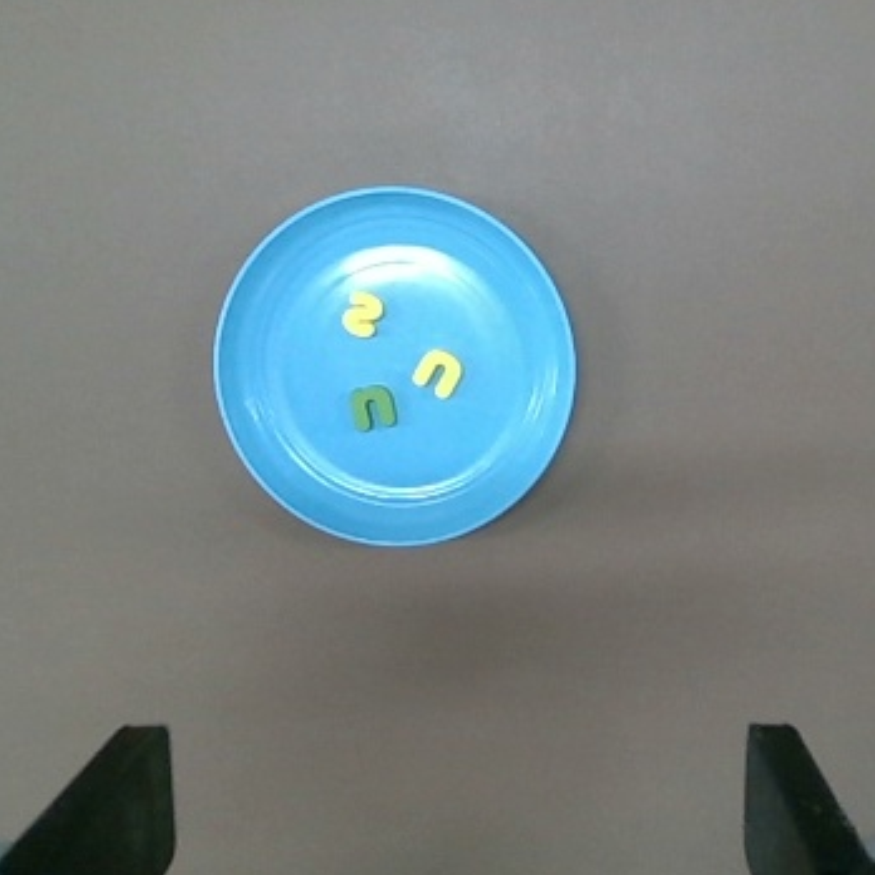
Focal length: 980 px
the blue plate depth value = 550 millimeters
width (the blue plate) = 197 millimeters
